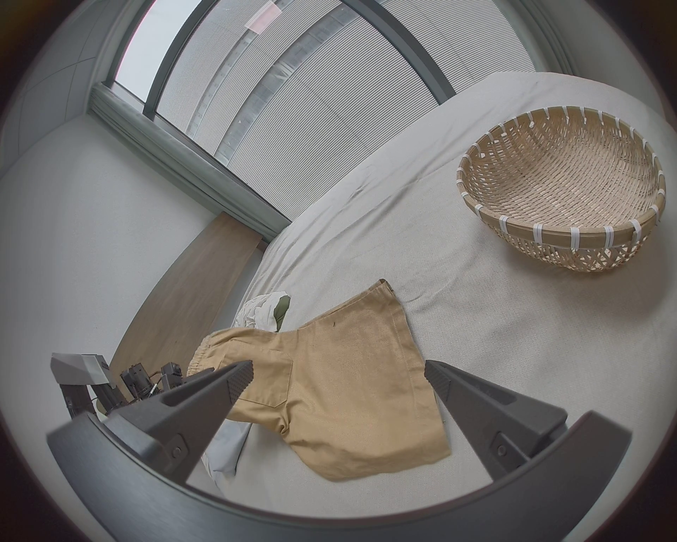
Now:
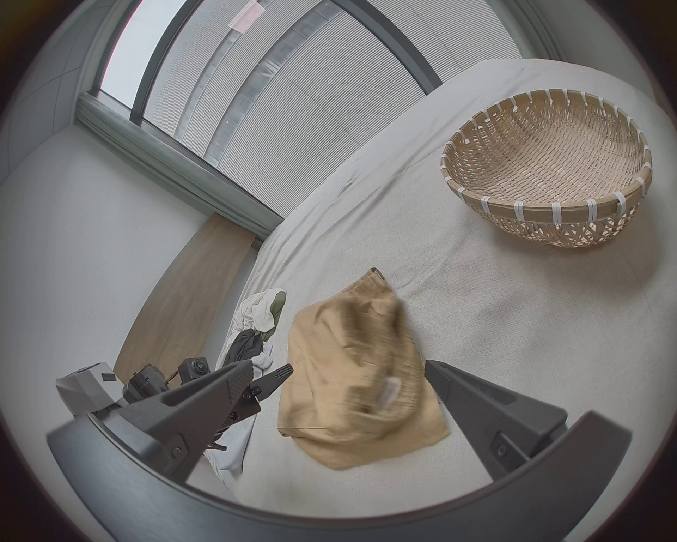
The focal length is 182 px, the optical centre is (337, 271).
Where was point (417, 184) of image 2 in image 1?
[429, 195]
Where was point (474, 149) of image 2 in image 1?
[489, 163]
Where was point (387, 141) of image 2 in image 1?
[399, 149]
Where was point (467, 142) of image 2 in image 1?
[482, 156]
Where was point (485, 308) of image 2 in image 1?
[495, 328]
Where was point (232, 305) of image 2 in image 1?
[235, 304]
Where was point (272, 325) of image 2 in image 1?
[274, 329]
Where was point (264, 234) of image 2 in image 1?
[271, 236]
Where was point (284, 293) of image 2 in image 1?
[288, 298]
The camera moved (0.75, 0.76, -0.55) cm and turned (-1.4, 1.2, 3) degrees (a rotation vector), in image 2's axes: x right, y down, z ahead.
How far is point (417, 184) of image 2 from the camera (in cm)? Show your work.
In image 1: (429, 195)
Lens distortion: too large to triangulate
Estimated depth ≈ 34.2 cm
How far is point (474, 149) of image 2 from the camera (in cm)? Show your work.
In image 1: (489, 163)
Lens distortion: too large to triangulate
Estimated depth ≈ 20.4 cm
